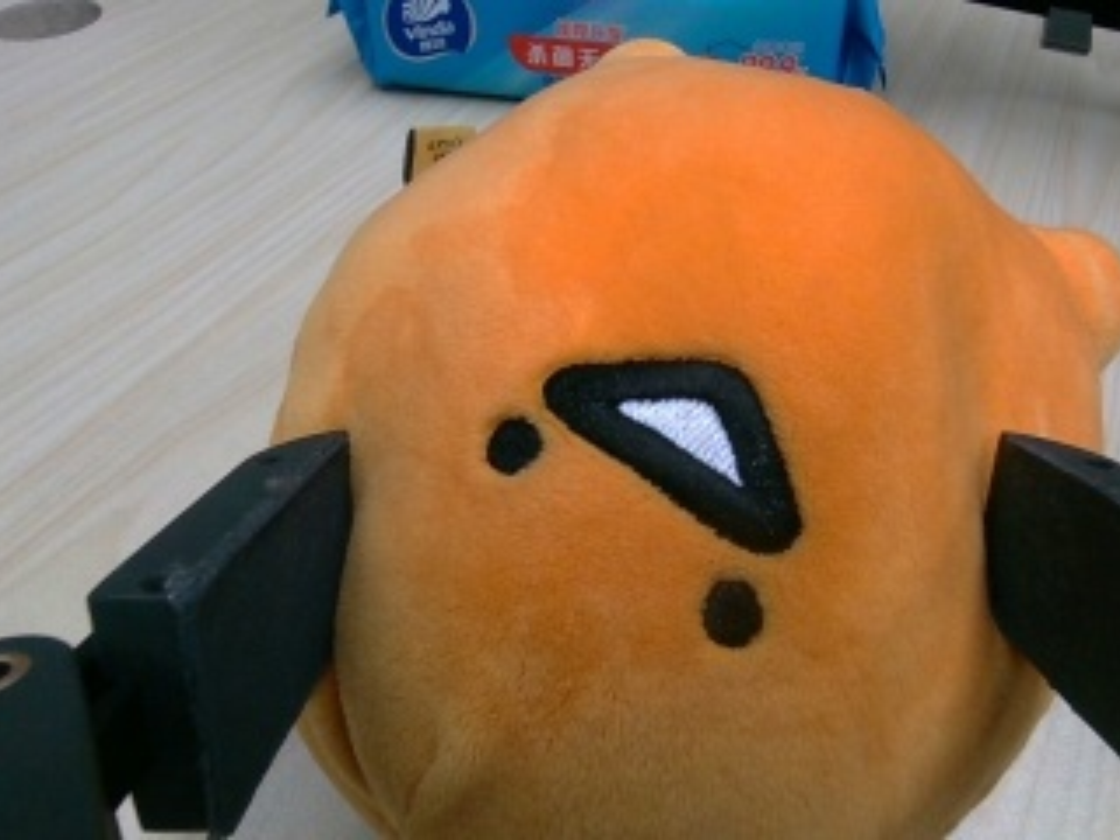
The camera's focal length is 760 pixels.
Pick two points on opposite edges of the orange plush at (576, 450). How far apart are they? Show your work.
True size ≈ 8.4 cm
Endpoints: (289, 387), (983, 541)
Size in pixels = √((983 − 289)² + (541 − 387)²) = 711 px
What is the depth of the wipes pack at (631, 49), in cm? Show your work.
True size ≈ 19.9 cm
Endpoints: (358, 49), (880, 49)
Size in pixels = 880 − 358 = 522 px
Distance = focal length × true size / size in pixels = 760 × 19.9 / 522 = 29.0 cm
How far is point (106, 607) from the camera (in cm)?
5.8
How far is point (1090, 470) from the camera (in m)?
0.078
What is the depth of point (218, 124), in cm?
29.4
